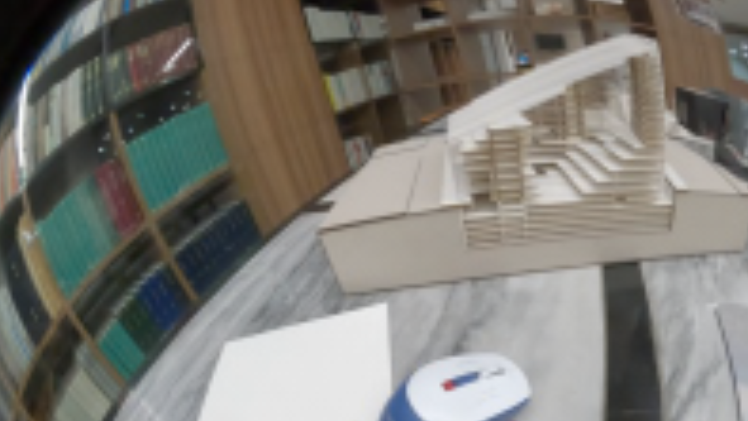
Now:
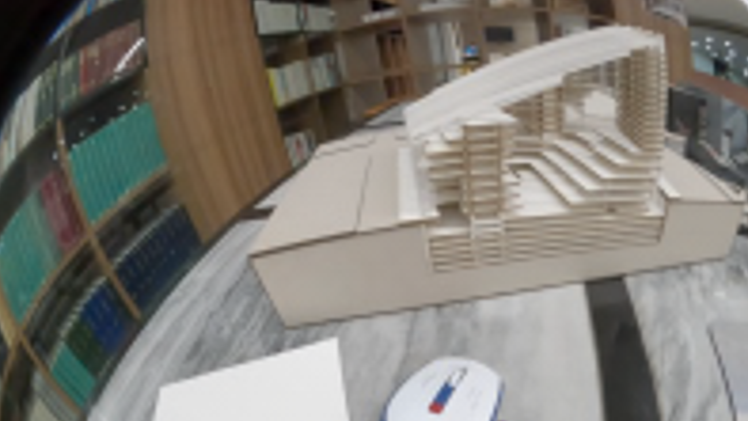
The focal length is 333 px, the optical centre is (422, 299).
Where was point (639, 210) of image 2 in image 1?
[648, 199]
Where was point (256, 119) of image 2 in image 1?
[315, 123]
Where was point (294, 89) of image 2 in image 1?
[351, 95]
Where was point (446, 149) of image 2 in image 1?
[475, 148]
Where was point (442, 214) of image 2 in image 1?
[475, 201]
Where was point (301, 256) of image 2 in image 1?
[361, 232]
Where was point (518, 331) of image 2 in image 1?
[538, 301]
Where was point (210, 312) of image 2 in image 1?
[276, 285]
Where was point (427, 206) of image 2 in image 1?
[463, 194]
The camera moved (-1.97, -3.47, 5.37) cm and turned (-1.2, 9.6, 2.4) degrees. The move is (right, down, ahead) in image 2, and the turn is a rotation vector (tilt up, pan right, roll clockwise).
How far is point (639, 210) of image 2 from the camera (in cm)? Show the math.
Match in image 1: (648, 199)
Lens distortion: too large to triangulate
Depth ≈ 24.7 cm
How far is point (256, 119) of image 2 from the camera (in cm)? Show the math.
Match in image 1: (315, 123)
Lens distortion: too large to triangulate
Depth ≈ 136.2 cm
